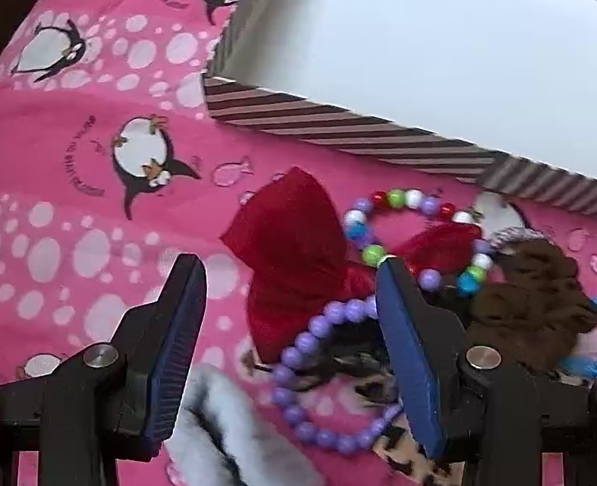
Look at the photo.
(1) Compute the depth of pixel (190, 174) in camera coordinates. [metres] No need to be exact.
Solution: Roughly 0.23 m
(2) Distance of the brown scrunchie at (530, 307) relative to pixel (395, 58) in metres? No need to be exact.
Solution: Roughly 0.17 m
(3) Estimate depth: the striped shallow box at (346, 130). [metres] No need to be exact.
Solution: Roughly 0.22 m
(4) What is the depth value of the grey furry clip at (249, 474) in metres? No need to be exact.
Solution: Roughly 0.14 m
